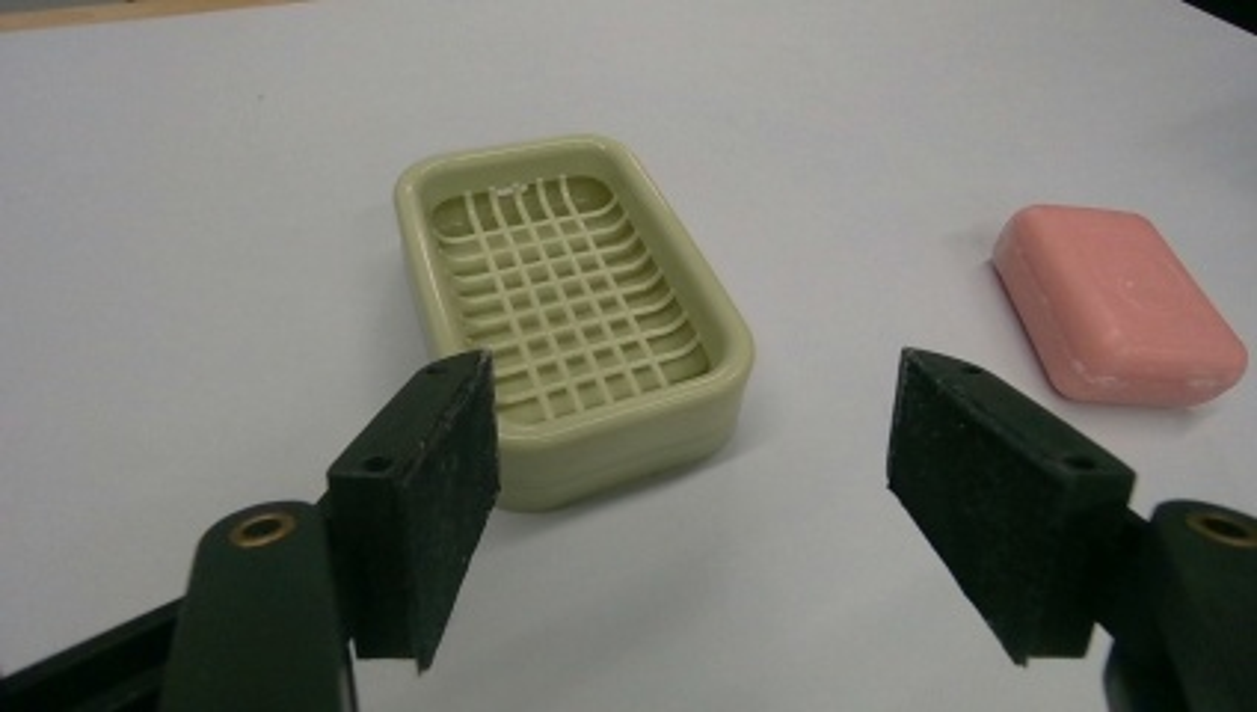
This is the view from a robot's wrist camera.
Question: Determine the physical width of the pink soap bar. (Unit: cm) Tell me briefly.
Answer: Something like 8.2 cm.

